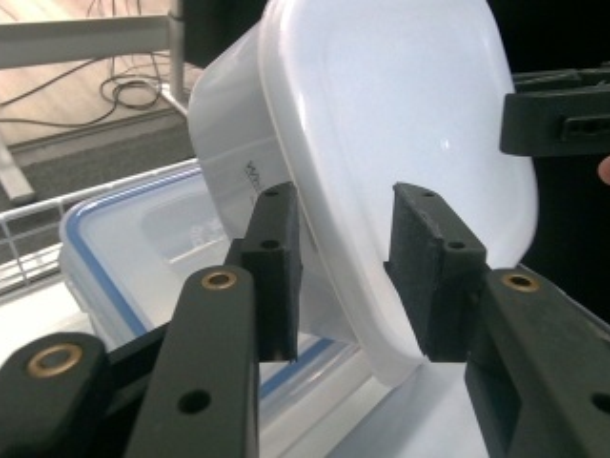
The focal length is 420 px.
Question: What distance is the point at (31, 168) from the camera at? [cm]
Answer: 145.6 cm, roughly.

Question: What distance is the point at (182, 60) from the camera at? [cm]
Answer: 179.2 cm, roughly.

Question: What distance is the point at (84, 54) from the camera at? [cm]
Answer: 154.0 cm, roughly.

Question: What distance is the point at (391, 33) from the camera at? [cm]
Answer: 17.6 cm, roughly.

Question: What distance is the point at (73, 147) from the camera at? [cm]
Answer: 157.7 cm, roughly.

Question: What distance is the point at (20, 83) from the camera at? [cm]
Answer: 176.9 cm, roughly.

